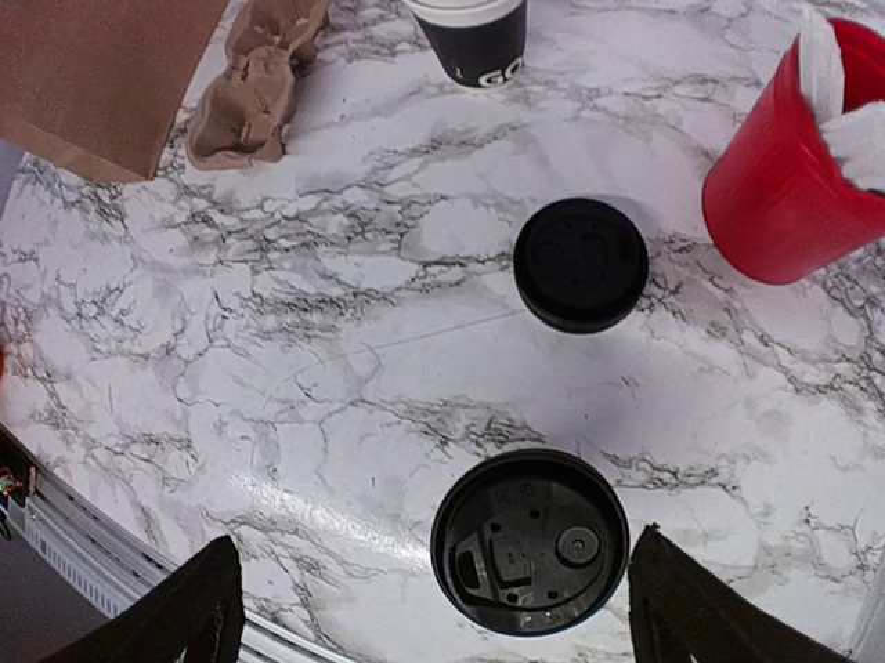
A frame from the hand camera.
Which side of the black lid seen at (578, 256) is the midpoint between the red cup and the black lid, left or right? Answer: Right
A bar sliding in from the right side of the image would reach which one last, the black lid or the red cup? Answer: The black lid
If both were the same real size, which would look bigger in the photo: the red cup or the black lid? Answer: The red cup
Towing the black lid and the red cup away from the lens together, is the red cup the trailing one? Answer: Yes
